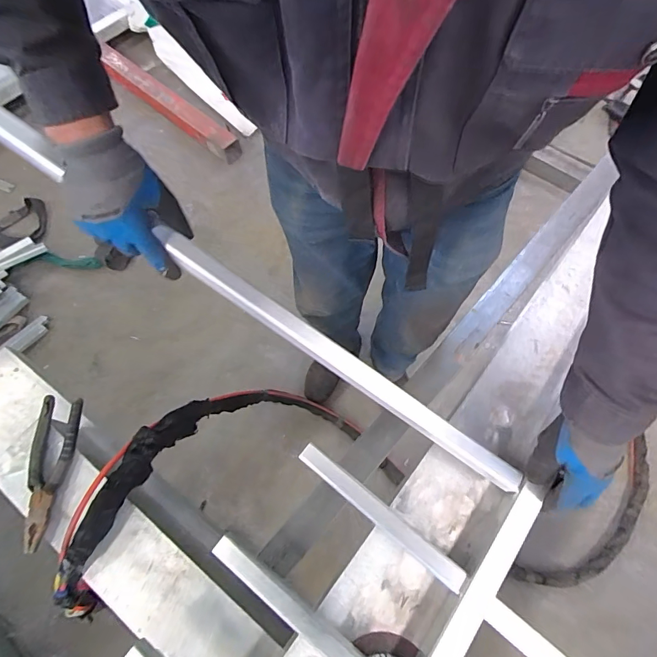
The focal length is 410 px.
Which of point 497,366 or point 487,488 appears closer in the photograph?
point 487,488

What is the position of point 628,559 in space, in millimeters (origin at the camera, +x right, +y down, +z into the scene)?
(814, 626, 1120)

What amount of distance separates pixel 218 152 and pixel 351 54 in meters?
1.595

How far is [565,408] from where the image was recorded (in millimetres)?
444

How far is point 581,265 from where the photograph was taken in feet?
2.149

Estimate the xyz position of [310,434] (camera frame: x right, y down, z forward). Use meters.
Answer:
(-0.054, 0.319, 1.244)

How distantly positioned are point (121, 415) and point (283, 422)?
1.635ft

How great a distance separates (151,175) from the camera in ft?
1.467

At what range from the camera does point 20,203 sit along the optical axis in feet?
5.510

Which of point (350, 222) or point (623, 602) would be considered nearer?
point (350, 222)

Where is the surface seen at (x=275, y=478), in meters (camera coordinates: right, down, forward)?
(-0.151, 0.432, 1.186)

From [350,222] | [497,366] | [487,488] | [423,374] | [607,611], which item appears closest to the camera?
[350,222]

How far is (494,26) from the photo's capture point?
0.632 ft

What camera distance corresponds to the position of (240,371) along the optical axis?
127.7 cm

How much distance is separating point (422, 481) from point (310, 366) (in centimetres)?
76.3

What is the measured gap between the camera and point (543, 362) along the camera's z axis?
598 mm

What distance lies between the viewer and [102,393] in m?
1.323

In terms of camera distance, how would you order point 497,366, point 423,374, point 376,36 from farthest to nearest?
1. point 423,374
2. point 497,366
3. point 376,36

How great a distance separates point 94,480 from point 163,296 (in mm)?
914

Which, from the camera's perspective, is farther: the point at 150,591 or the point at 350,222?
the point at 150,591

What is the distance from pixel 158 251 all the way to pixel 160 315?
1.022 m

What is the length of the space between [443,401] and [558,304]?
0.852 ft

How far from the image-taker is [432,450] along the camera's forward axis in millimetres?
549
